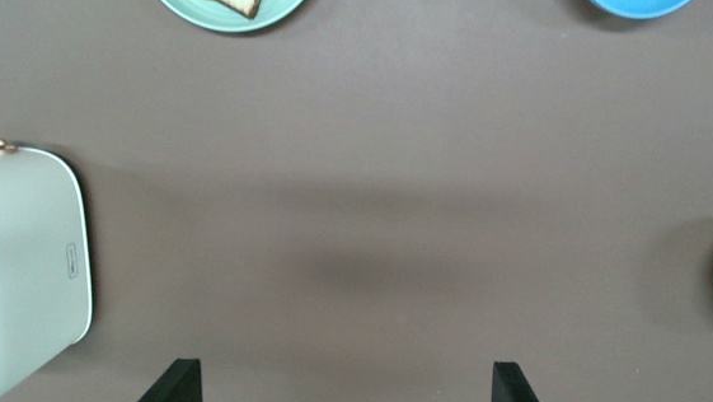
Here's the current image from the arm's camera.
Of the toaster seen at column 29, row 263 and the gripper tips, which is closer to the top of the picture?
The toaster seen at column 29, row 263 is closer to the top edge than the gripper tips.
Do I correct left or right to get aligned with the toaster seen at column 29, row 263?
Hmm, left.
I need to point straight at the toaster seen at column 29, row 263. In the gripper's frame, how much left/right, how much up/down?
Shift 32.1cm left and 3.7cm down.
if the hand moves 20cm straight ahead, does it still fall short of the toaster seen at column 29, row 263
yes
